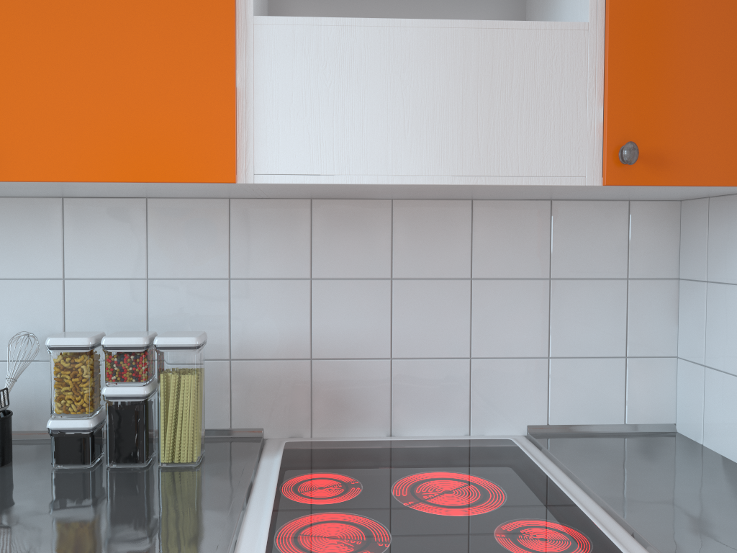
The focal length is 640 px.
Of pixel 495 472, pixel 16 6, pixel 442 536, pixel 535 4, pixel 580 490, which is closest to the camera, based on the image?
pixel 442 536

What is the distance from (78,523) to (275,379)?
1.81ft

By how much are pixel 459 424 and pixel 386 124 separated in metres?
0.75

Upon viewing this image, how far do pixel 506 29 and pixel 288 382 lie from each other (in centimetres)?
88

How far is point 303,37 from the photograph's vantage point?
111cm

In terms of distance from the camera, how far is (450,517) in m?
1.04

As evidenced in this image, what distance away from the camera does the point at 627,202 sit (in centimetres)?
150

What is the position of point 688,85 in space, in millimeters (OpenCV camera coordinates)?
(601, -326, 1130)

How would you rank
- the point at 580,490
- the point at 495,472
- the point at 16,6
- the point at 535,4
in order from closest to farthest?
the point at 16,6 < the point at 580,490 < the point at 495,472 < the point at 535,4

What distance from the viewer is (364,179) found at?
1123 mm

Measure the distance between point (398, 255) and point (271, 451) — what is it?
52cm

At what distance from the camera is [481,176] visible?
3.71 feet

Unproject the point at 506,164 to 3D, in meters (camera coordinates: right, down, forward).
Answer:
(0.28, -0.19, 1.13)

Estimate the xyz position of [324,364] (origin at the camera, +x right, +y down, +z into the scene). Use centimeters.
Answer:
(-6, 22, 148)

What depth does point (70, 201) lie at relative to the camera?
1441 mm

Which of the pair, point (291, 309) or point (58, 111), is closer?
point (58, 111)

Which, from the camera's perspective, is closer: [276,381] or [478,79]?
[478,79]

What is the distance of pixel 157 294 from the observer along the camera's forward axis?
1457mm

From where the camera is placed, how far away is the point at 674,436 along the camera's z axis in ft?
4.85

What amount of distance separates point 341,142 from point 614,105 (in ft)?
1.60

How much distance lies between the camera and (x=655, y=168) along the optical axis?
1135 mm

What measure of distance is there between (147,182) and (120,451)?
1.79 ft

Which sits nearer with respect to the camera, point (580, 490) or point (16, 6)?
point (16, 6)
